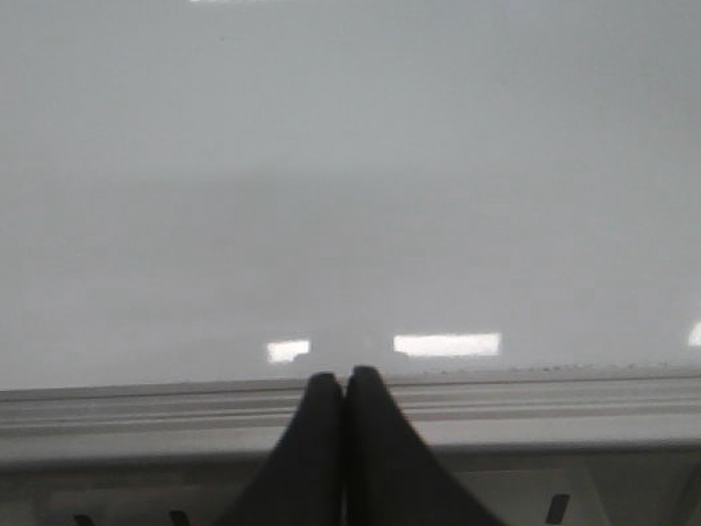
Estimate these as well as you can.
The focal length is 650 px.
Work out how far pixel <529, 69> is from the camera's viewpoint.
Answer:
18.7 cm
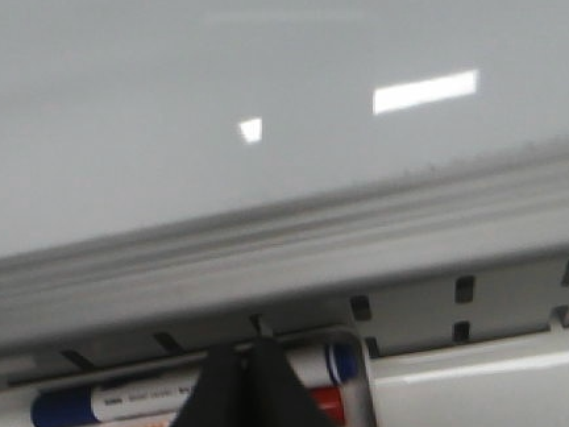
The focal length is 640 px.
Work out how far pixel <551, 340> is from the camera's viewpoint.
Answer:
29.6 cm
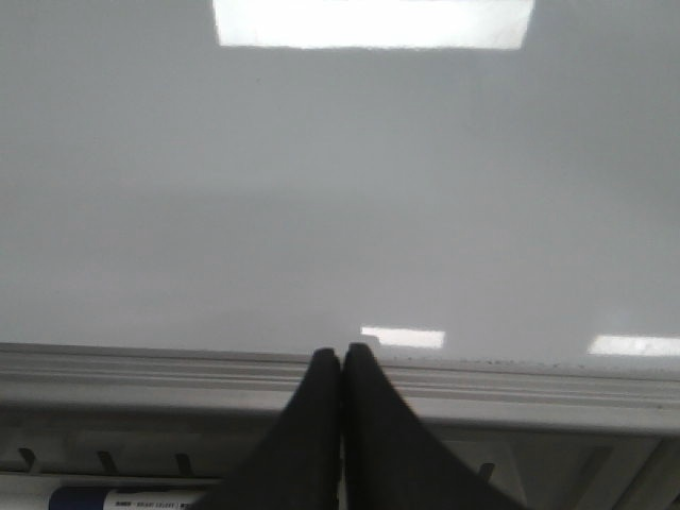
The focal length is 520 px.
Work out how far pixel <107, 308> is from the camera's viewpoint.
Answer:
18.0 cm
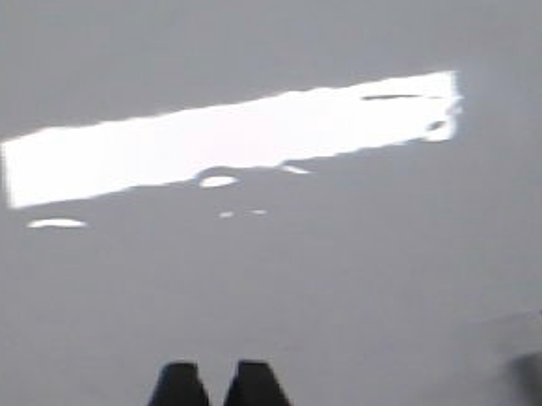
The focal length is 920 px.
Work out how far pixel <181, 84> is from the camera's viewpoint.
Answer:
28.7 cm
